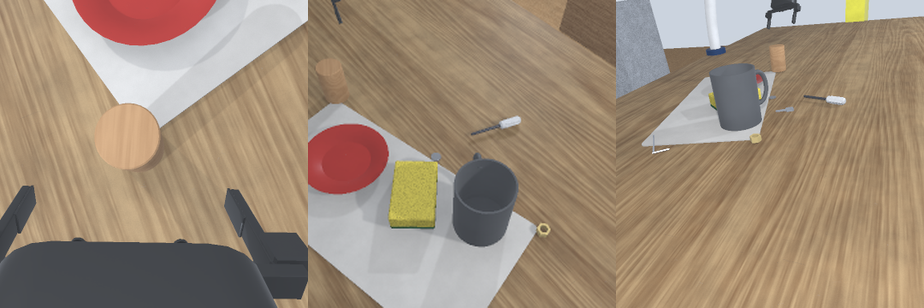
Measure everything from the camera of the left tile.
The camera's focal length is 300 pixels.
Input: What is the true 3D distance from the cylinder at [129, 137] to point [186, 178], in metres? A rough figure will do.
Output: 0.10 m
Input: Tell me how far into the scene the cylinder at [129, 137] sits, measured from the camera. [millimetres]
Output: 212 mm
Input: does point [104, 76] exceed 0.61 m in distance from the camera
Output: no
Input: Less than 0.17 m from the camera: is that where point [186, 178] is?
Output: no
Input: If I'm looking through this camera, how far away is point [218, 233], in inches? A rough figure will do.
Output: 11 in
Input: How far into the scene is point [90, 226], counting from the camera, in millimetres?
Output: 288 mm
